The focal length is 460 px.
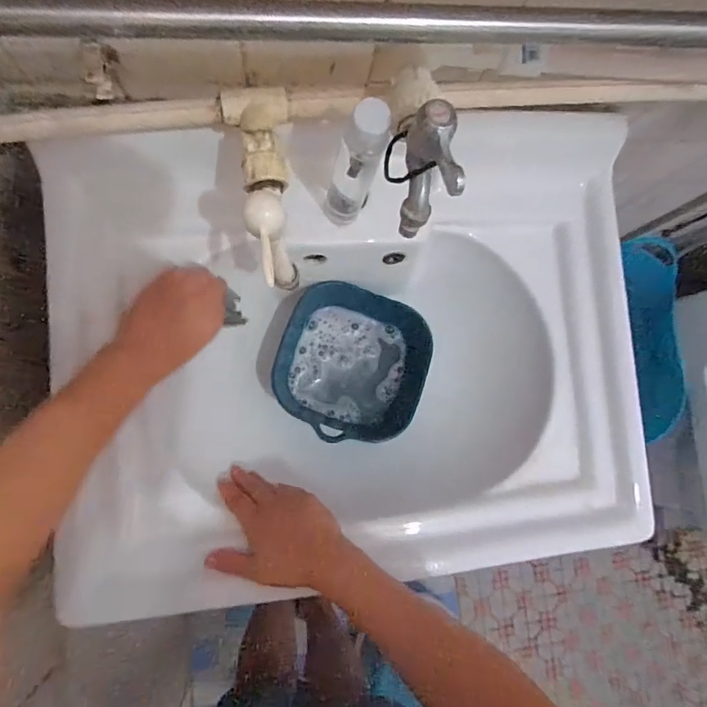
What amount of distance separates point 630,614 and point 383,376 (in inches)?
51.56

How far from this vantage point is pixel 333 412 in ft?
1.97

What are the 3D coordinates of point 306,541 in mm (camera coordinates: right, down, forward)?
(-46, 182, 448)

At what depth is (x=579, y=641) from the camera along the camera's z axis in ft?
4.33

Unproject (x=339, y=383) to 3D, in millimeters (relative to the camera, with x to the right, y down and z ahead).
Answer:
(-19, 39, 610)

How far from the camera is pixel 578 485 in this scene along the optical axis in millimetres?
519

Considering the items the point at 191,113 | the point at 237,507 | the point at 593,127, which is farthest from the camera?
the point at 593,127

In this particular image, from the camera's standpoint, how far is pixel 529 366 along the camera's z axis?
0.55m

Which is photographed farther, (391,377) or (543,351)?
(391,377)

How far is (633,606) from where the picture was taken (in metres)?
1.37

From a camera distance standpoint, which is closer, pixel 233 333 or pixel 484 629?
pixel 233 333

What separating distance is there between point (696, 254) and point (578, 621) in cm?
103.5

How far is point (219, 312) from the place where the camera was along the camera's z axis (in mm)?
456

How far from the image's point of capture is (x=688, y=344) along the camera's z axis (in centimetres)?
106.3

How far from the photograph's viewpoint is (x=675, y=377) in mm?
1084

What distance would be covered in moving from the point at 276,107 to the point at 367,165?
0.09m

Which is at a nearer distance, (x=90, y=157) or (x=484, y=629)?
(x=90, y=157)

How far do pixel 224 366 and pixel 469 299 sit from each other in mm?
319

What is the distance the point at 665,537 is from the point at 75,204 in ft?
5.42

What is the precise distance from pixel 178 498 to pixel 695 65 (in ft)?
2.02

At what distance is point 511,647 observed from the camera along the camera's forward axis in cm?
124.9

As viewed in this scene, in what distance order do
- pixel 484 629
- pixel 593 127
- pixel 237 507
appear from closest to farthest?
pixel 237 507 → pixel 593 127 → pixel 484 629

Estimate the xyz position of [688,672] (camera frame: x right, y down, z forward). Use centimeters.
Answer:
(97.8, 93.0, 134.8)
